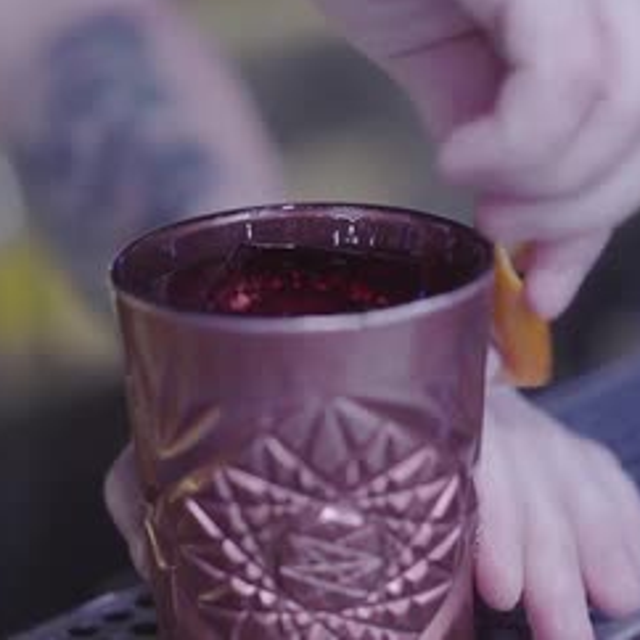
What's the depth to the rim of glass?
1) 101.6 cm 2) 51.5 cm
2

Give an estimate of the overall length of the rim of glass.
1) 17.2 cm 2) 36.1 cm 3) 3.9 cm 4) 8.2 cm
4

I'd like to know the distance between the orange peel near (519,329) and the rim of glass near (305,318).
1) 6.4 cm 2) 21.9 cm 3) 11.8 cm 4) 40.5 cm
3

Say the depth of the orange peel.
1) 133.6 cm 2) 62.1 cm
2

